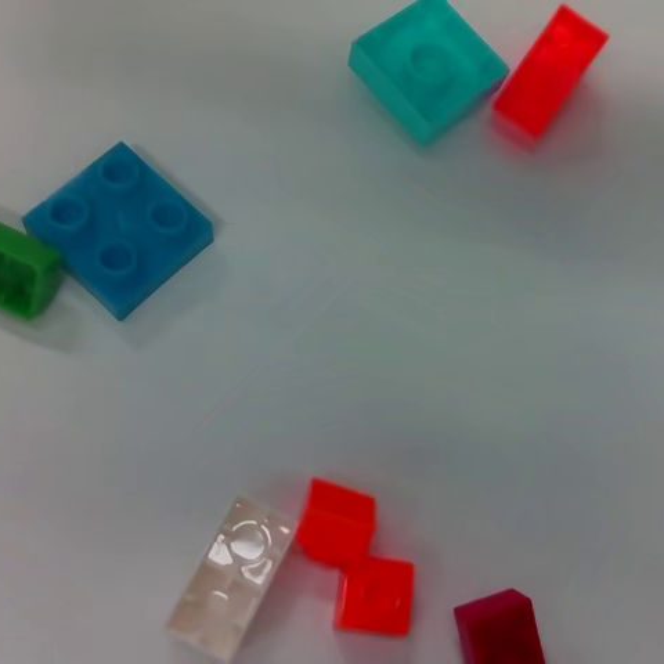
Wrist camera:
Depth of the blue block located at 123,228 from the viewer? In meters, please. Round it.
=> approx. 0.20 m
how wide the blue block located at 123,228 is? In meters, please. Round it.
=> approx. 0.03 m
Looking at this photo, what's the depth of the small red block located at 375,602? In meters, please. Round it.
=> approx. 0.18 m
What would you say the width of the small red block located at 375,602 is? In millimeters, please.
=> approx. 15 mm
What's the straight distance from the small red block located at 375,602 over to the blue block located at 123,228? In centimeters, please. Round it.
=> approx. 10 cm
